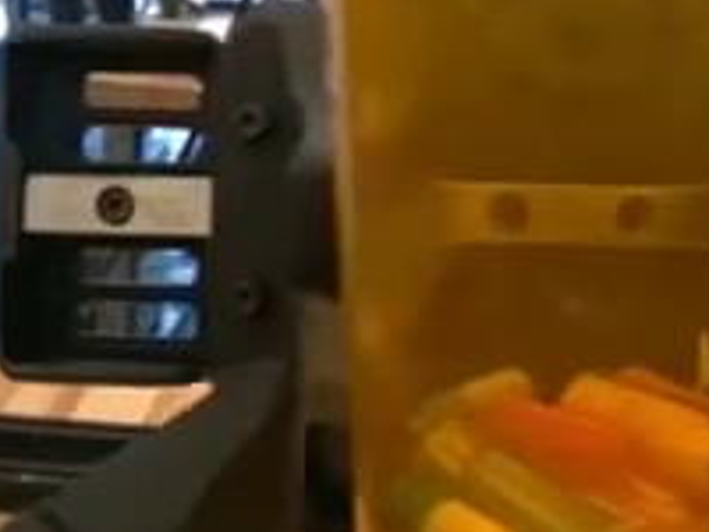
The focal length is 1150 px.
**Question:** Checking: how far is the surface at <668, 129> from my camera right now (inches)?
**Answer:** 2.9 inches

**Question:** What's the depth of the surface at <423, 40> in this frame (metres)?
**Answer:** 0.077 metres

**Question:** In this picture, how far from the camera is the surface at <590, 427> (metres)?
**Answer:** 0.083 metres

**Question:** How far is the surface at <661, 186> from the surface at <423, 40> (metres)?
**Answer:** 0.019 metres

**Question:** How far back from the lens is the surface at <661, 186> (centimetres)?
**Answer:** 7.6 centimetres

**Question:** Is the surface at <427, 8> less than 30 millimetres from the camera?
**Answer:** no

